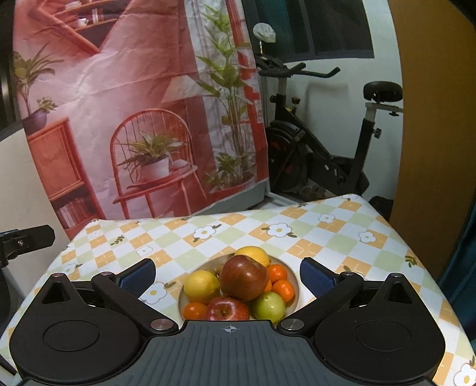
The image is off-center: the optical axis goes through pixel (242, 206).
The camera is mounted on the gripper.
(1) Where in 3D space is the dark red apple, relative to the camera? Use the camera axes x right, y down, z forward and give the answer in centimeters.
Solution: (2.1, 8.7, 26.9)
